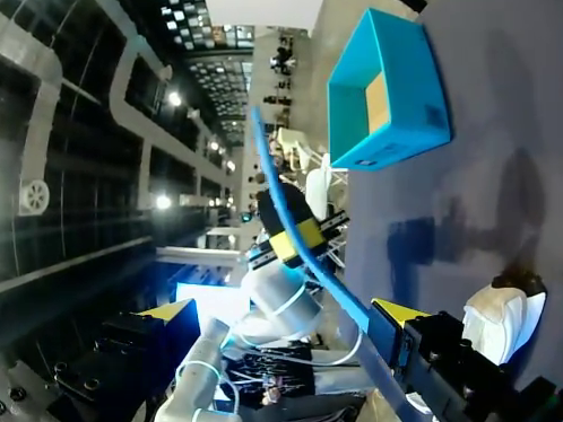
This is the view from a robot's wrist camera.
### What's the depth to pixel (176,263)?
6.415 meters

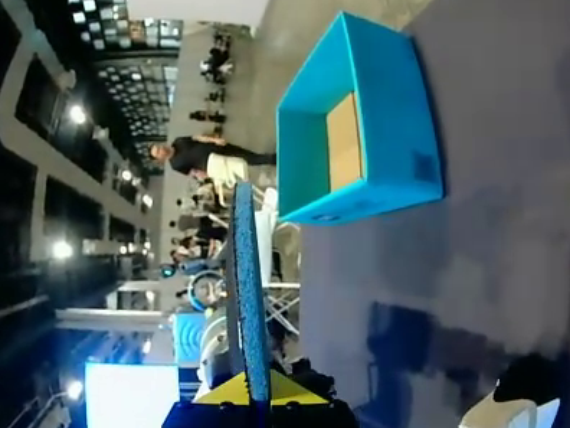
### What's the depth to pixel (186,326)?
2.899 meters

